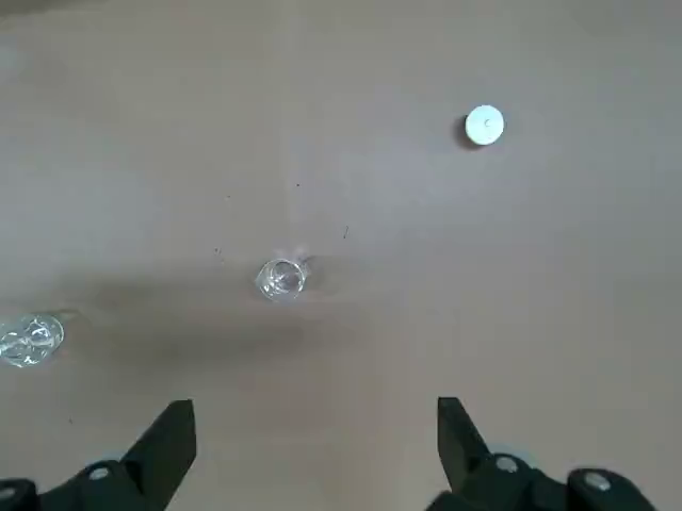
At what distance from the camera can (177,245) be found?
24.26 inches

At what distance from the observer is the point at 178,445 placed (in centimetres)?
12.5

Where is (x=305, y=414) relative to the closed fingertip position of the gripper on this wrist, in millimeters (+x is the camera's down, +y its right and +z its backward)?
(191, -49, -485)

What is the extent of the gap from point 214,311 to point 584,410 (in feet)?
1.93

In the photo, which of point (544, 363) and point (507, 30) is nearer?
point (507, 30)

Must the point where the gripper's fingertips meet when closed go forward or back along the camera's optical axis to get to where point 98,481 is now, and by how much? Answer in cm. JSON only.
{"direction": "back", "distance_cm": 5.8}

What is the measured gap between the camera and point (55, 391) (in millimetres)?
643

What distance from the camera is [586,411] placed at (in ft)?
2.08

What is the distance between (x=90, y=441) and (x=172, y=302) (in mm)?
266

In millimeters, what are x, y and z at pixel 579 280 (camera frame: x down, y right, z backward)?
(35, 354, -612)

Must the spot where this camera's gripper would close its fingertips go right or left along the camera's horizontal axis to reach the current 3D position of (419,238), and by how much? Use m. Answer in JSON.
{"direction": "right", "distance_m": 0.122}

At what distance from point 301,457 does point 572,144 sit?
24.63 inches

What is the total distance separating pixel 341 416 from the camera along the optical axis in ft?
2.10

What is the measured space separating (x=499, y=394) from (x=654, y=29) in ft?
1.86

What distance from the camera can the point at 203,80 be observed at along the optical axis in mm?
591

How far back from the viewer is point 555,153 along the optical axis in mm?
594

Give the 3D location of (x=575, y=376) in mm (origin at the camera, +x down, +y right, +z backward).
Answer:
(183, 358, -627)

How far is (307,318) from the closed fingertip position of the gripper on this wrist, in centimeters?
47.3

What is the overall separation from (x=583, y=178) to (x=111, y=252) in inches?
27.89

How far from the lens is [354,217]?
1.994 feet

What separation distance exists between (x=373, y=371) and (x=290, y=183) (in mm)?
309

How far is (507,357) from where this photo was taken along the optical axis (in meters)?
0.63

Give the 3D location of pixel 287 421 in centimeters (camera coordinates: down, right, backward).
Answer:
(25.6, -8.6, -64.2)

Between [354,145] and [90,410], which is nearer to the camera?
[354,145]

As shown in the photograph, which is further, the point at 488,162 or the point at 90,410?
the point at 90,410
